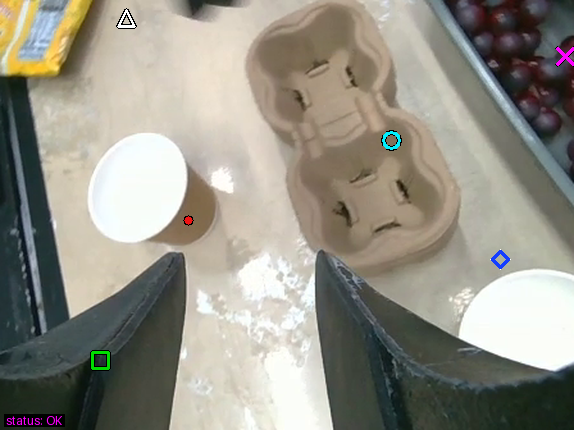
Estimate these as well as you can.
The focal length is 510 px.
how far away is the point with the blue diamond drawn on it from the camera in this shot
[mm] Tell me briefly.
Somewhere near 387 mm.

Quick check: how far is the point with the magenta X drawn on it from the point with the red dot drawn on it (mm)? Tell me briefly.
Estimated: 307 mm.

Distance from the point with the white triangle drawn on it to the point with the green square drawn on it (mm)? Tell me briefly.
Roughly 564 mm.

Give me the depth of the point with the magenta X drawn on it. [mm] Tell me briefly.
Approximately 374 mm.

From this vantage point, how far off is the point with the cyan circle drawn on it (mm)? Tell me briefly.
370 mm, roughly.

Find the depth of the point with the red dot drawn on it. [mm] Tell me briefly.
It's about 404 mm away.

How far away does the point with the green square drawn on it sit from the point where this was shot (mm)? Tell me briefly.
Maybe 71 mm.

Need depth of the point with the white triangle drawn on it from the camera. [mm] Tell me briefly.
I'd estimate 555 mm.

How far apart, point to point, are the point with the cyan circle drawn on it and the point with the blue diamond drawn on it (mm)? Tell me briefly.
Best guess: 122 mm.

